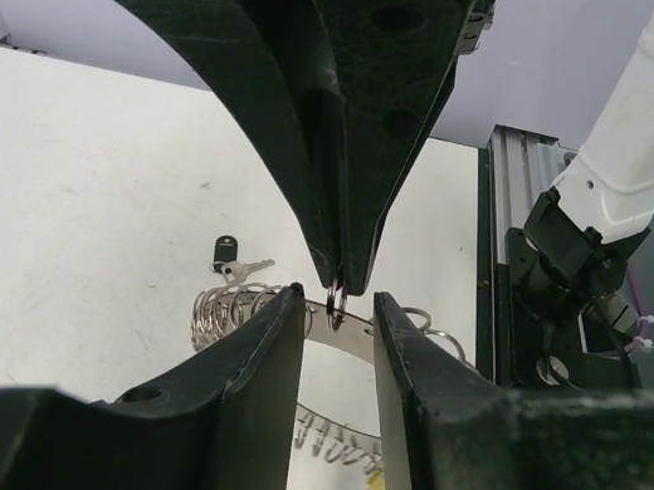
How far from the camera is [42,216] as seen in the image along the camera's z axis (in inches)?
20.53

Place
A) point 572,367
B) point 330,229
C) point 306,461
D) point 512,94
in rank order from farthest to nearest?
point 512,94 > point 572,367 > point 306,461 > point 330,229

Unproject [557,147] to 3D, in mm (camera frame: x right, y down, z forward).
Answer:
(331, -140, 689)

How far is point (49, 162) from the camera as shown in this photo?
0.574m

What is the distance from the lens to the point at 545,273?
0.453 meters

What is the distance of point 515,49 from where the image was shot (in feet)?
2.004

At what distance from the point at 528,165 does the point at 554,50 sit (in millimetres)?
147

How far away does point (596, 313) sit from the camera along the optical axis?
490 millimetres

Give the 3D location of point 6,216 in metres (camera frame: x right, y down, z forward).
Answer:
(-0.326, -0.029, 0.517)

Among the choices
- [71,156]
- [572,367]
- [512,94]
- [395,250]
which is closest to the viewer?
[572,367]

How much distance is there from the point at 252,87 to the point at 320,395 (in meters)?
0.361

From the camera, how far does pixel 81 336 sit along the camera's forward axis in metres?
0.437

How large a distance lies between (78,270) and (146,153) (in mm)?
179

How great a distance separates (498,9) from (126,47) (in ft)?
1.710

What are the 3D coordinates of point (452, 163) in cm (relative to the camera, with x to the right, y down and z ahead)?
(16.5, -10.7, 64.5)

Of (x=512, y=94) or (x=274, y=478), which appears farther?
(x=512, y=94)

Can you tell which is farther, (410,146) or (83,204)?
(83,204)

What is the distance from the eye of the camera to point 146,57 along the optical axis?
2.413 ft

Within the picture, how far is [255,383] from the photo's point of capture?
0.084 metres

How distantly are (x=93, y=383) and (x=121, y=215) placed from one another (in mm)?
191

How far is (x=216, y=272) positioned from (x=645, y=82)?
0.388 meters

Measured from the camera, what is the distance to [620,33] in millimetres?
569
